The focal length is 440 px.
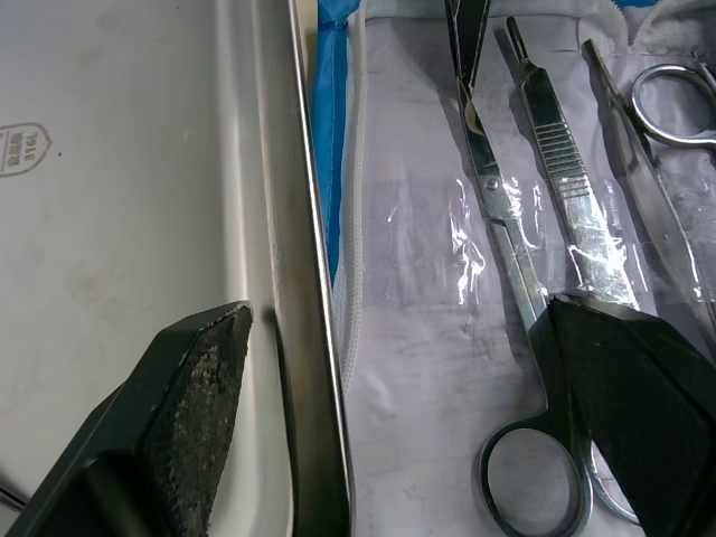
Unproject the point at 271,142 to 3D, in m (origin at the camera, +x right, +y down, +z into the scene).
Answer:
(-0.025, -0.035, 0.120)

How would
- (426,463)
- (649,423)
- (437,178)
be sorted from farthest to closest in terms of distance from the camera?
(437,178)
(426,463)
(649,423)

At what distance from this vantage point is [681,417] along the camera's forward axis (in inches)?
2.45

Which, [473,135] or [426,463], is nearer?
[426,463]

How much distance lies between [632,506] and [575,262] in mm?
57

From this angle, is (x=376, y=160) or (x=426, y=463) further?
(x=376, y=160)

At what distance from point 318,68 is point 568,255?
0.089 metres

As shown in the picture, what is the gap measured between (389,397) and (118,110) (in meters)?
0.125

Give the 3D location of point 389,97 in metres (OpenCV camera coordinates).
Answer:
(0.009, -0.052, 0.133)

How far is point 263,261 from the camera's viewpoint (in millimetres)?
113

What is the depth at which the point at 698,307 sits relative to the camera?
0.343 feet

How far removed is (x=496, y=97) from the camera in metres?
0.133

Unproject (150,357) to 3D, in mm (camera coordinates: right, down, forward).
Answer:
(-33, 14, 69)

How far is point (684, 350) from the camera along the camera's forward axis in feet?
0.214

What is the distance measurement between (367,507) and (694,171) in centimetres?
12.1

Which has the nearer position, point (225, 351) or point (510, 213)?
point (225, 351)

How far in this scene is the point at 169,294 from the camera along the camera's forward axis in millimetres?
117

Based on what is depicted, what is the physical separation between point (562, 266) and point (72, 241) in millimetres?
137

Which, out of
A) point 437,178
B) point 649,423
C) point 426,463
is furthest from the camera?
point 437,178

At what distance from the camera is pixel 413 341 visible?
0.107 metres

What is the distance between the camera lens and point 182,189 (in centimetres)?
12.6

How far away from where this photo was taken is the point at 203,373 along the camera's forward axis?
0.073 m

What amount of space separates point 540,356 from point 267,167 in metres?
0.085
